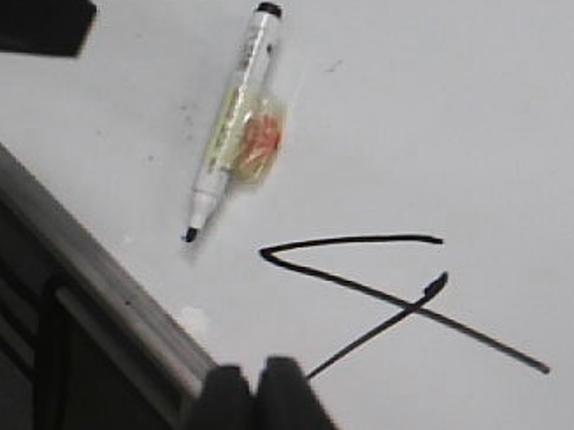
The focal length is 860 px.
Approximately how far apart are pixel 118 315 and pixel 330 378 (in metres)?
0.115

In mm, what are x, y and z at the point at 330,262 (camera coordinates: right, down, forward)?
(20, 22, 402)

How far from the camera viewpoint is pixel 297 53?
44.5cm

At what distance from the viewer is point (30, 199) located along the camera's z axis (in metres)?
0.478

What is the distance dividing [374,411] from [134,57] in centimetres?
24.1

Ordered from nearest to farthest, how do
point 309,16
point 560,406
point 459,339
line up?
1. point 560,406
2. point 459,339
3. point 309,16

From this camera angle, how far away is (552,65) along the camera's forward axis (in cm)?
39.3

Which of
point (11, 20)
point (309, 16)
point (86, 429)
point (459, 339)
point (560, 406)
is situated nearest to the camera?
point (11, 20)

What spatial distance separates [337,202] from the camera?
41.0cm

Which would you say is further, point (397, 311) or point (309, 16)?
point (309, 16)

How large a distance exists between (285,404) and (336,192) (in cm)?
31.6

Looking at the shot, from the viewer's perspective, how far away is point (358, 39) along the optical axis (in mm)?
434

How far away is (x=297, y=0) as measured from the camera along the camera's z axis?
0.455m

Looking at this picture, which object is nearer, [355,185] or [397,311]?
[397,311]

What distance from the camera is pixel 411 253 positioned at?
0.389m

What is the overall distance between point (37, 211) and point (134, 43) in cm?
11.0

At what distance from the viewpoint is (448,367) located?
36.8cm

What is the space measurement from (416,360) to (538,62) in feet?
0.480

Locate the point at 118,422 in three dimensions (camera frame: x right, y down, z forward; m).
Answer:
(-0.118, 0.145, 0.603)

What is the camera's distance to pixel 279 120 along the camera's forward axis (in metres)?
0.436

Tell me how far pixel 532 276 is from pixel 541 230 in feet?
0.067

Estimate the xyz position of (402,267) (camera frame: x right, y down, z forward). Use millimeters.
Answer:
(52, 24, 389)

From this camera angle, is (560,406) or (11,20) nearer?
(11,20)
